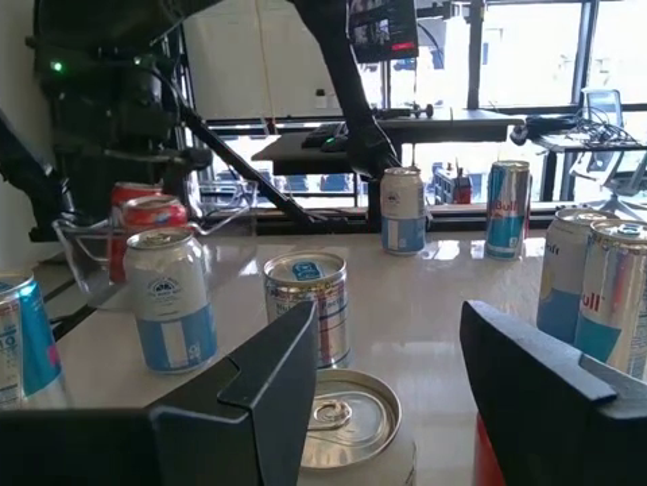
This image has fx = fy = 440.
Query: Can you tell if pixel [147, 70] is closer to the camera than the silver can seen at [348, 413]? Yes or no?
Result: No
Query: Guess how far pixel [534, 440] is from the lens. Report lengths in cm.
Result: 6.9
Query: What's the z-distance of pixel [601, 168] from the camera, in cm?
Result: 329.2
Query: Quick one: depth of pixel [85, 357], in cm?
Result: 44.4
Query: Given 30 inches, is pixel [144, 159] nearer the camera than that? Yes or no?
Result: Yes
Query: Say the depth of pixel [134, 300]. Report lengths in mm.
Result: 386
